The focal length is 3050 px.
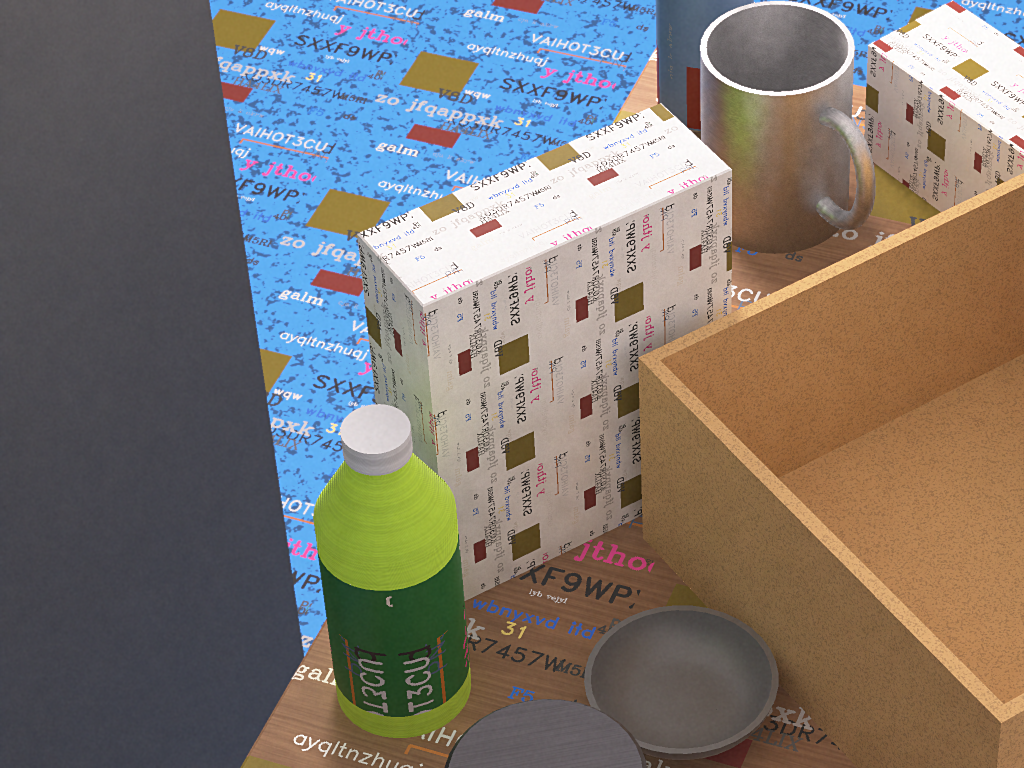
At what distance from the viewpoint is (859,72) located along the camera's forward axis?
302.0 cm

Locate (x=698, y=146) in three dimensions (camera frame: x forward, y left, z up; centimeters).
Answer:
(137.4, -8.4, 10.7)

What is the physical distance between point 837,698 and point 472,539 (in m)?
0.189

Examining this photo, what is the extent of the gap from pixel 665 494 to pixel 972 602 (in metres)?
0.152

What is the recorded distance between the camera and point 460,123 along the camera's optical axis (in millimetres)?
2992

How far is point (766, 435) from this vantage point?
1.462 meters

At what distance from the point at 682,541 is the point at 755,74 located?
31.1cm

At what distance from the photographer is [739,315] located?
140.2cm

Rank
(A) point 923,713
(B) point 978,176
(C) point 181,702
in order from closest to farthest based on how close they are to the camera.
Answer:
1. (A) point 923,713
2. (B) point 978,176
3. (C) point 181,702

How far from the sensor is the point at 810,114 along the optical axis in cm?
154.9

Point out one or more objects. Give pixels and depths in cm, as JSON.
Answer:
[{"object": "bottle", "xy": [392, 581], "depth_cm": 131.3}, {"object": "box", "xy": [546, 329], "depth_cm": 135.9}]

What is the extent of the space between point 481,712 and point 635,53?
1.738m

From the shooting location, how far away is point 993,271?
1.486m

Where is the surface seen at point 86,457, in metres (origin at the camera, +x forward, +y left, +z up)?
(1.857, 0.259, -0.045)

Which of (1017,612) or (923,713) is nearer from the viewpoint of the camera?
(923,713)

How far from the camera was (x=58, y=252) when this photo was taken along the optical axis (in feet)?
5.767

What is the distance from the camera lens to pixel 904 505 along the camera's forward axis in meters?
1.471

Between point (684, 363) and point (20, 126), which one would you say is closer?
point (684, 363)
